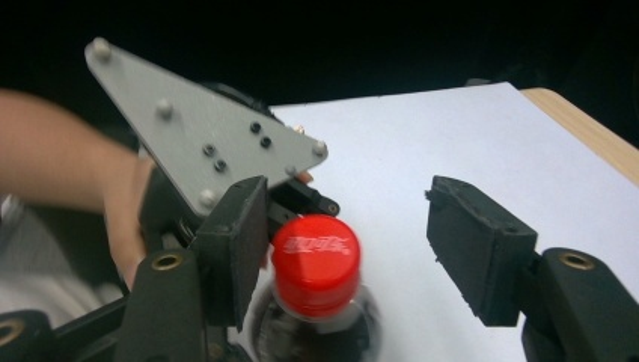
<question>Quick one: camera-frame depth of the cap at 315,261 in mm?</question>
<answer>Looks like 117 millimetres.</answer>
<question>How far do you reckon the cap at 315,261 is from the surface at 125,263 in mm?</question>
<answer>Roughly 119 millimetres.</answer>
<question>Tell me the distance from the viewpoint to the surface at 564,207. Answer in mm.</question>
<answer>Depth: 370 millimetres.</answer>
